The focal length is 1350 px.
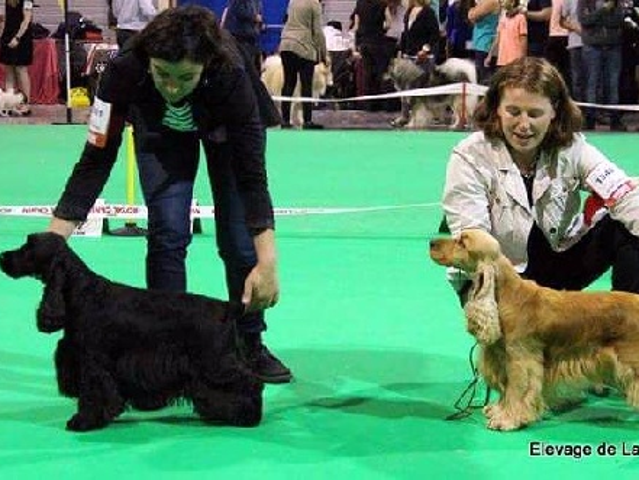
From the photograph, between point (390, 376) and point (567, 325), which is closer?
point (567, 325)

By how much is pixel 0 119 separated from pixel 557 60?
18.4ft

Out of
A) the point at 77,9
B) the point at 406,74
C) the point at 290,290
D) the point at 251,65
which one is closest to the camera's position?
the point at 251,65

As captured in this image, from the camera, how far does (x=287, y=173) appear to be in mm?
9302

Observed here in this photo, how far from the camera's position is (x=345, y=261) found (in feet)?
19.1

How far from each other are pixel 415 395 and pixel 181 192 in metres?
0.85

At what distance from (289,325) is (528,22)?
29.7ft

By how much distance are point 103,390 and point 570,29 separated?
9.74 m

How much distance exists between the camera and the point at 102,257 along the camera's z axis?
581 centimetres

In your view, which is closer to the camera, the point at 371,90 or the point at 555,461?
the point at 555,461

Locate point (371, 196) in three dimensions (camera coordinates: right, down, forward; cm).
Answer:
(32, -26, 820)

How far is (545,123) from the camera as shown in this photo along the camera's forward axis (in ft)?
11.5

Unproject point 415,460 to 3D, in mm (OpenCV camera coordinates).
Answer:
(220, 507, 3119)

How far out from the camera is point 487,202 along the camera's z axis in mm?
3557

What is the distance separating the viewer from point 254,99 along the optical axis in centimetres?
349

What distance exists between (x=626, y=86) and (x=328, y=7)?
6.24m

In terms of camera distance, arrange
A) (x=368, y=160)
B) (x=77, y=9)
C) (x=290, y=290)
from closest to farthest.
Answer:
1. (x=290, y=290)
2. (x=368, y=160)
3. (x=77, y=9)

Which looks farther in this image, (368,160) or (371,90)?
(371,90)

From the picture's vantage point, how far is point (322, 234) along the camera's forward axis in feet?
21.6

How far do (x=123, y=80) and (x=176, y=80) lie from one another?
0.20m

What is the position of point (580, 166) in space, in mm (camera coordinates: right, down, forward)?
(690, -195, 3596)

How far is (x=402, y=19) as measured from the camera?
14.1 m

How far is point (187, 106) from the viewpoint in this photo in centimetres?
350
